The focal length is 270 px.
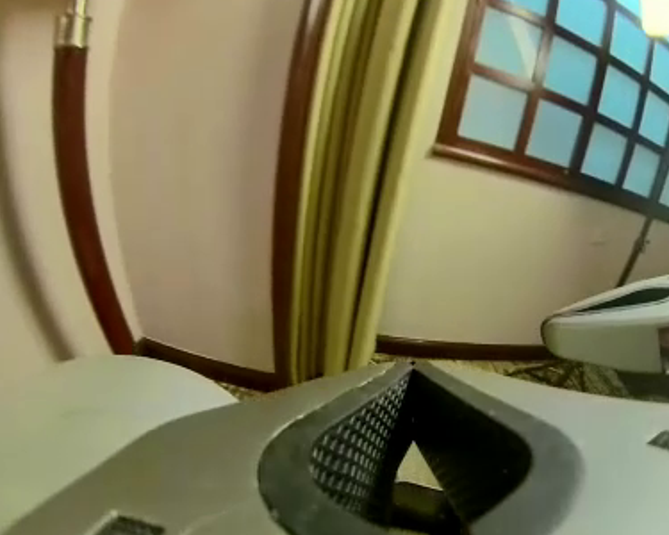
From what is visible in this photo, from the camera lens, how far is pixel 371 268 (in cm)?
73.9

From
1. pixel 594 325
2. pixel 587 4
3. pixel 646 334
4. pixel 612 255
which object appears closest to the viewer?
pixel 646 334

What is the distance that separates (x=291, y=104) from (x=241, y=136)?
155 mm

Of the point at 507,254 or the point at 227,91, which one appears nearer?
the point at 227,91

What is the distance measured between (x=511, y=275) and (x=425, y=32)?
0.971 m

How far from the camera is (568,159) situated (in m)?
0.735

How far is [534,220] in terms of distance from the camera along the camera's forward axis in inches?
33.56

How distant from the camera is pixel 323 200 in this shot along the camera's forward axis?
0.734 meters

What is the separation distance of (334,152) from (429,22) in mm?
399

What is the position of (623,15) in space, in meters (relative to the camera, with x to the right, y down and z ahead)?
(1.087, -1.007, 0.367)

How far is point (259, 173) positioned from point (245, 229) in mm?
161

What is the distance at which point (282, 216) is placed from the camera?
70.3 centimetres

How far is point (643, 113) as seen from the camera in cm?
54.0

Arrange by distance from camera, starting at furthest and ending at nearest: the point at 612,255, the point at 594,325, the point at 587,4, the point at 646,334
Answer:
the point at 612,255
the point at 587,4
the point at 594,325
the point at 646,334

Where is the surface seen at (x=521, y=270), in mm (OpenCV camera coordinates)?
(782, 34, 962)

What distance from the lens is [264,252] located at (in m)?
0.776

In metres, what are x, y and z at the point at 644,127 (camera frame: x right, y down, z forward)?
(1.326, -0.586, 0.567)

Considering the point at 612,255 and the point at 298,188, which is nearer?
the point at 298,188

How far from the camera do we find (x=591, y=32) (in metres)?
0.467

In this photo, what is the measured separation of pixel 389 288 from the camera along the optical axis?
1089 millimetres

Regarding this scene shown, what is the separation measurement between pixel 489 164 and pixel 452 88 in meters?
0.303

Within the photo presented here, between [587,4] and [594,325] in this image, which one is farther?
[587,4]

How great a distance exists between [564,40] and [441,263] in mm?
1018
